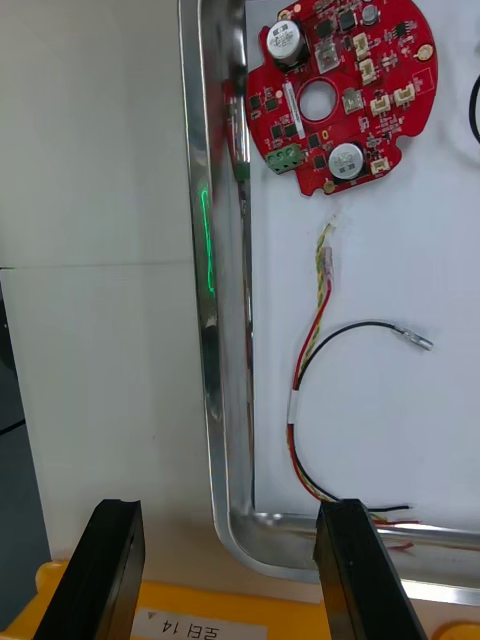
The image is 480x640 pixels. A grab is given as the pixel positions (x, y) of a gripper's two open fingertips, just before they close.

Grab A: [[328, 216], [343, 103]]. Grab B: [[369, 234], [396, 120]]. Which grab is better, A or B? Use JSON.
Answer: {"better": "A", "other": "slips"}

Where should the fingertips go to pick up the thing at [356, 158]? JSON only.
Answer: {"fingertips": [[326, 196], [369, 126]]}

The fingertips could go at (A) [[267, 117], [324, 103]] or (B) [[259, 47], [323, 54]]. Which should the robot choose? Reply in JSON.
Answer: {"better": "B", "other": "misses"}

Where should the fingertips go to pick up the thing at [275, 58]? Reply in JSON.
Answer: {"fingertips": [[258, 83], [323, 14]]}

